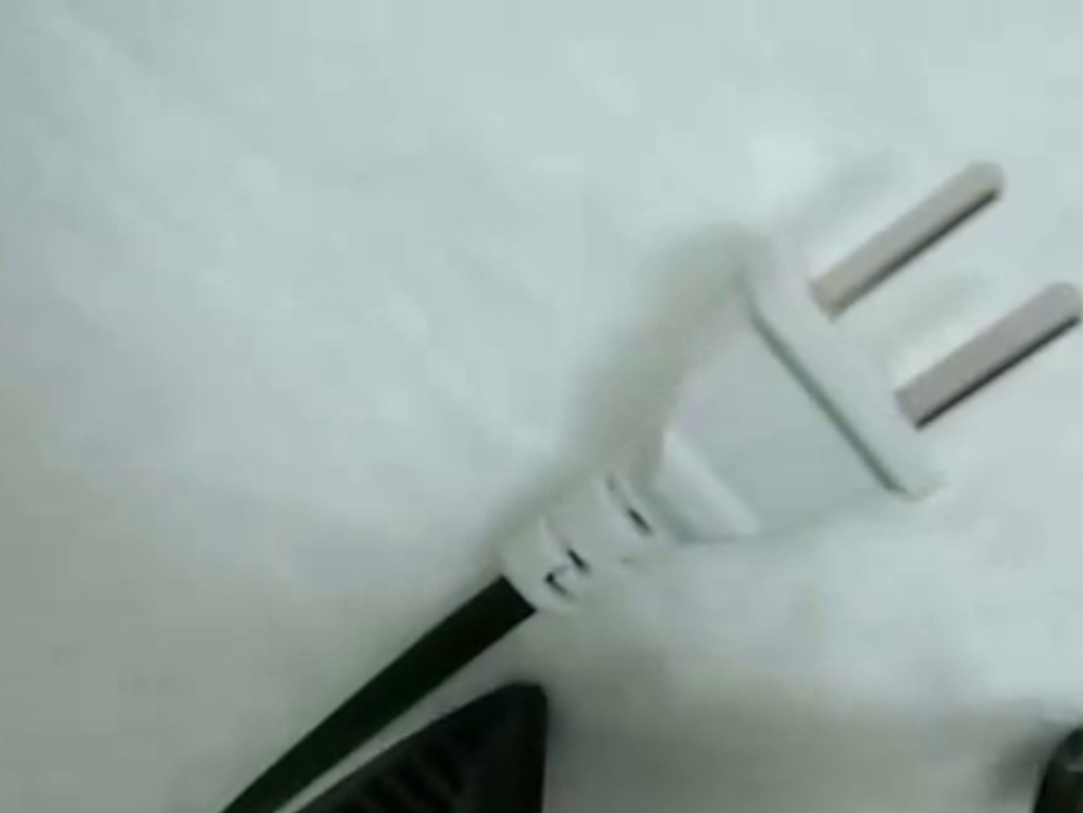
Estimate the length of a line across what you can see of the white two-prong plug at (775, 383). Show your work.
True size ≈ 2.1 cm
Opposite edges: (741, 282), (821, 520)
Apparent size = sqrt((821 - 741)^2 + (520 - 282)^2) = 251 px
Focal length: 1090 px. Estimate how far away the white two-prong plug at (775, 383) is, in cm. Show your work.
Depth = focal length * true size / apparent size = 1090 * 2.1 / 251 = 9.1 cm
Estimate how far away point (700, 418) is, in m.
0.090
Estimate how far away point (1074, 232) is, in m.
0.091
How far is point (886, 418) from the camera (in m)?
0.088
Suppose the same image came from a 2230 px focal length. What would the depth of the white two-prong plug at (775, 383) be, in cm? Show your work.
Depth = focal length * true size / apparent size = 2230 * 2.1 / 251 = 18.7 cm
